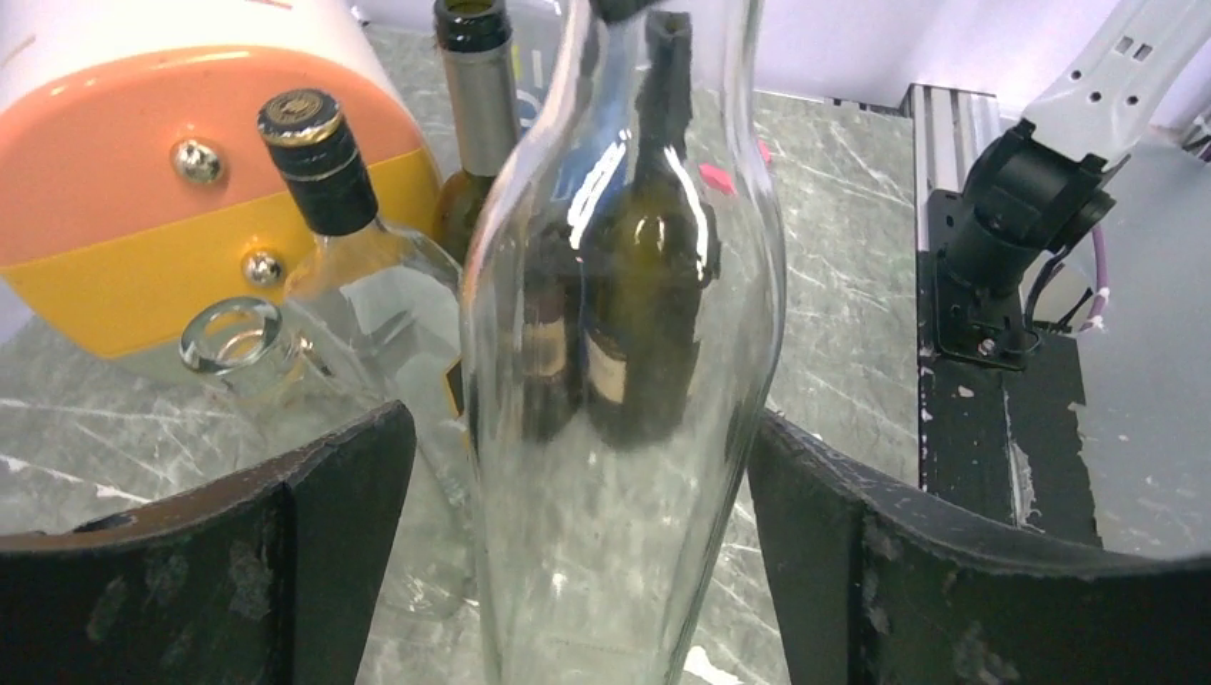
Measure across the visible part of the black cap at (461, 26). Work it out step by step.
True size ≈ 2.7 cm
Opposite edges: (434, 26), (510, 26)
Apparent size = 510 − 434 = 76 px
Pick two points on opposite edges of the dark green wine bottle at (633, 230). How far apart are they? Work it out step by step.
True size ≈ 2.1 cm
Opposite edges: (587, 230), (716, 230)
Apparent size = 716 − 587 = 129 px
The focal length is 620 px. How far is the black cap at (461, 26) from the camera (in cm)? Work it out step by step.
Depth = focal length × true size ÷ apparent size = 620 × 2.7 ÷ 76 = 22.0 cm
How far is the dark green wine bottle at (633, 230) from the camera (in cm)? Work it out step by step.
Depth = focal length × true size ÷ apparent size = 620 × 2.1 ÷ 129 = 10.1 cm
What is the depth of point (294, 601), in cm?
9.3
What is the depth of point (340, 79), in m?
0.31
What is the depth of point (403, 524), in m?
0.41
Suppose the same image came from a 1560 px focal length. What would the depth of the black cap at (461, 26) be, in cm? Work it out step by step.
Depth = focal length × true size ÷ apparent size = 1560 × 2.7 ÷ 76 = 55.4 cm
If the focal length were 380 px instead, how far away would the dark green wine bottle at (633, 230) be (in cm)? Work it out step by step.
Depth = focal length × true size ÷ apparent size = 380 × 2.1 ÷ 129 = 6.2 cm
